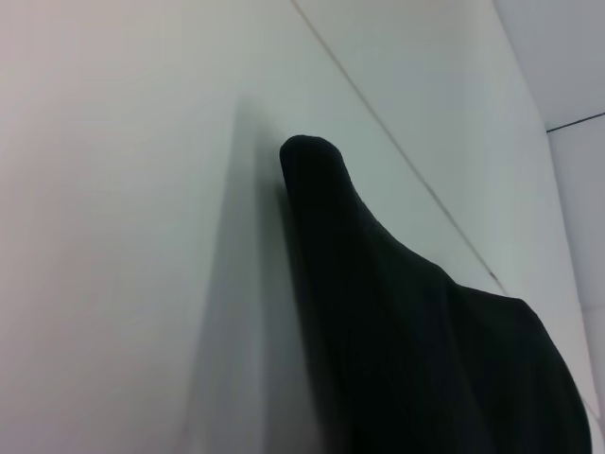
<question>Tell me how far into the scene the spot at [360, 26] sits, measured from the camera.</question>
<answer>15.2 in.</answer>
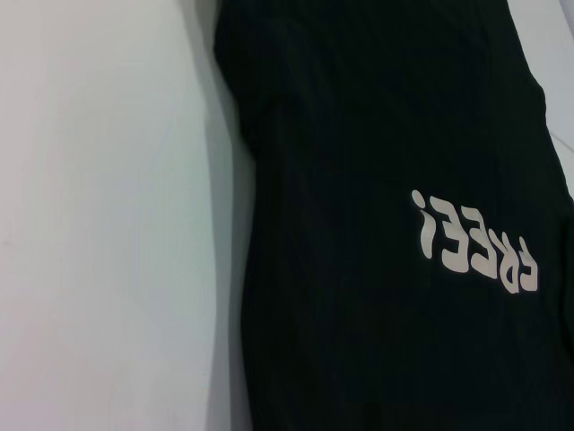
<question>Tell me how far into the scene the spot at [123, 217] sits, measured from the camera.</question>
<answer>7.7 in.</answer>
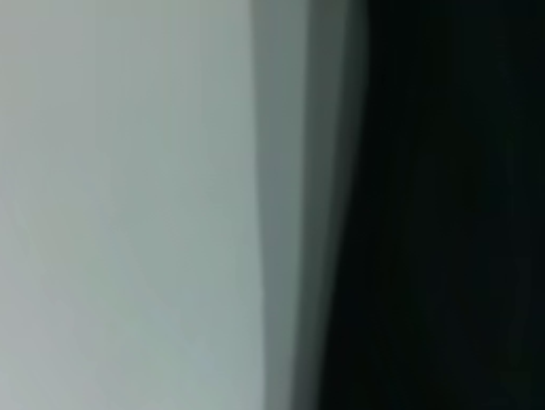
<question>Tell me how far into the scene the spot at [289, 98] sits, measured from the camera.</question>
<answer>7.7 in.</answer>
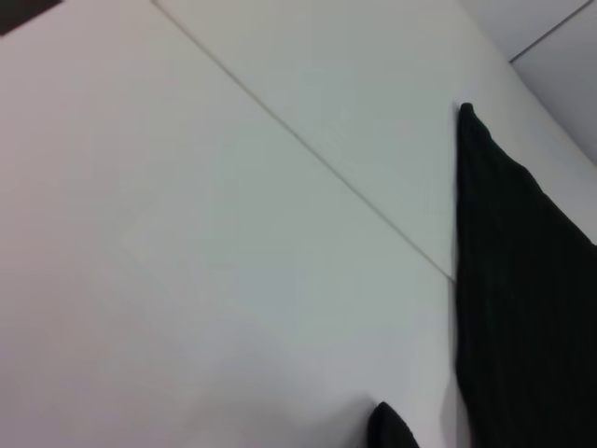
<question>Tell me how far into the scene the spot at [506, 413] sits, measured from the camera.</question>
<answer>13.4 in.</answer>
